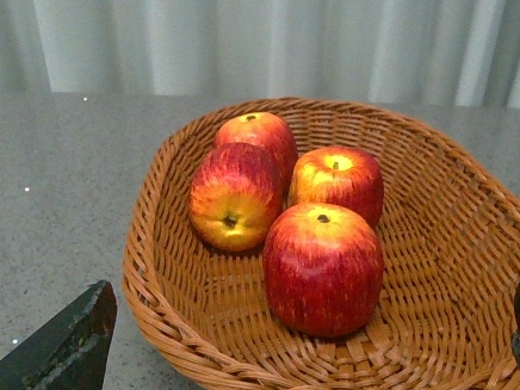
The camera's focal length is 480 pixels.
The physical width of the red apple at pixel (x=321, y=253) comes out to 0.065 meters.
